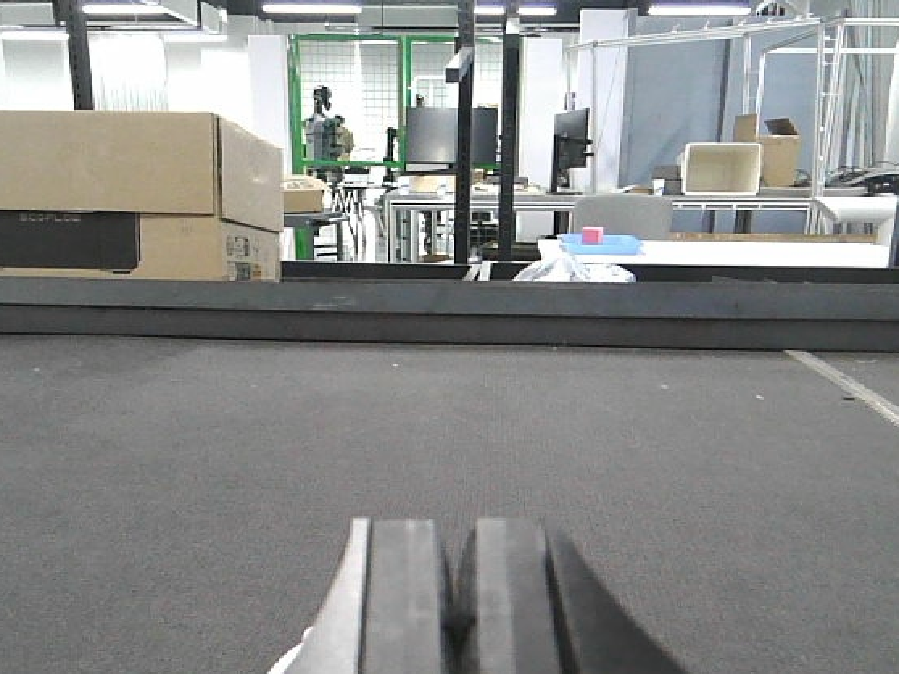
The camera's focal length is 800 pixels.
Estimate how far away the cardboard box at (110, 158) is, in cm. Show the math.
Actual size ≈ 12.4 cm
Edges: (107, 209), (114, 111)
Apparent size = √((114 − 107)² + (209 − 111)²) = 98 px
Distance = focal length × actual size ÷ apparent size = 800 × 12.4 ÷ 98 = 101.2 cm
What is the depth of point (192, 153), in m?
1.03
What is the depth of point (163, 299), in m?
1.04
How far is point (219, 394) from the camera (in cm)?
81.4
